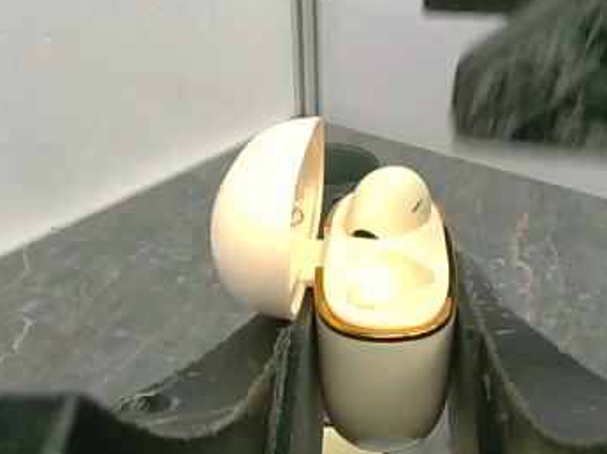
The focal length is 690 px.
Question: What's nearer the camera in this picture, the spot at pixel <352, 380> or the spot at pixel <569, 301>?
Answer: Comparing the spot at pixel <352, 380> and the spot at pixel <569, 301>, the smaller distance from the camera belongs to the spot at pixel <352, 380>.

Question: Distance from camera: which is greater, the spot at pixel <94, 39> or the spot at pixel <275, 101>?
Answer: Comparing how far the spot at pixel <94, 39> and the spot at pixel <275, 101> are from the camera, the farther is the spot at pixel <275, 101>.

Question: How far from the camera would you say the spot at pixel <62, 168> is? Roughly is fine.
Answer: The spot at pixel <62, 168> lies at roughly 733 mm from the camera.

